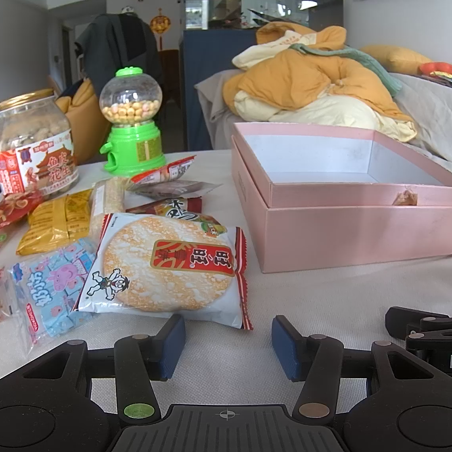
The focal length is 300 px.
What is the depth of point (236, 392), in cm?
13.3
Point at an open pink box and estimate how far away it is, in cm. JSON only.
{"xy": [364, 225], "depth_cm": 19.3}
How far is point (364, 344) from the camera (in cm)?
15.3
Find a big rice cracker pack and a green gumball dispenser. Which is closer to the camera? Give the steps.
Big rice cracker pack: pixel (169, 265), depth ≈ 17.2 cm
Green gumball dispenser: pixel (132, 121), depth ≈ 35.4 cm
Comparison: 17.2 < 35.4
Answer: big rice cracker pack
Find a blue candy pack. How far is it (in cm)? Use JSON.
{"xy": [47, 284], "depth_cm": 17.2}
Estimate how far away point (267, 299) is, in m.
0.19
